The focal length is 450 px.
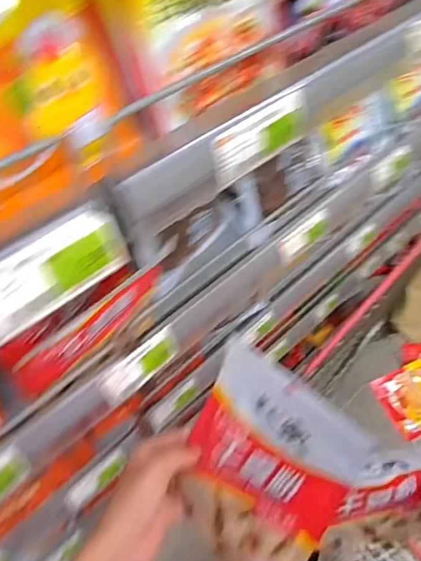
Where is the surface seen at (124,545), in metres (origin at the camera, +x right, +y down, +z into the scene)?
(-0.067, 0.195, 0.362)

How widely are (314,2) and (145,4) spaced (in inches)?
5.43

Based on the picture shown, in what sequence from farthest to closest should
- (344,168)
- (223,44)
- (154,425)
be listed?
(154,425), (344,168), (223,44)

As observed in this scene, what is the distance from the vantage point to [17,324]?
9.17 inches

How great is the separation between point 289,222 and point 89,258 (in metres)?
0.322

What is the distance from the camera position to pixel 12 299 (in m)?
0.226

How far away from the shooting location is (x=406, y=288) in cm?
106.8

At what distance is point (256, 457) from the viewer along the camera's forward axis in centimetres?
39.2

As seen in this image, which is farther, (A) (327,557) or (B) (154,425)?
(A) (327,557)

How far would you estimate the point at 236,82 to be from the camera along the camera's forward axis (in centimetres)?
28.2

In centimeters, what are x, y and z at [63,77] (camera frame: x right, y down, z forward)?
(-7.8, -10.8, 21.9)

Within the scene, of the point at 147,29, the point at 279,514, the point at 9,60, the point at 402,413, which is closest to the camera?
the point at 9,60

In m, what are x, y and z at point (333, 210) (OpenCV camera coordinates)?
(0.154, -0.094, 0.580)

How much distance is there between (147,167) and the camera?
25.7cm

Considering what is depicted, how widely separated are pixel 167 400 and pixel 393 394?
1.899 ft

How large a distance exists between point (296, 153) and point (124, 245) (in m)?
0.303

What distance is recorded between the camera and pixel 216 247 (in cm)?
49.1

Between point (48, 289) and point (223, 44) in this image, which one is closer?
point (48, 289)

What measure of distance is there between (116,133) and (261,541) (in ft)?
1.075

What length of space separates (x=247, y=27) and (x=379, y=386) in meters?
0.919

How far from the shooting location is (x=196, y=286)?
48.2 cm

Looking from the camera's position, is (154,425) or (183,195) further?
(154,425)

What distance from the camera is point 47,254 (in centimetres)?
23.3
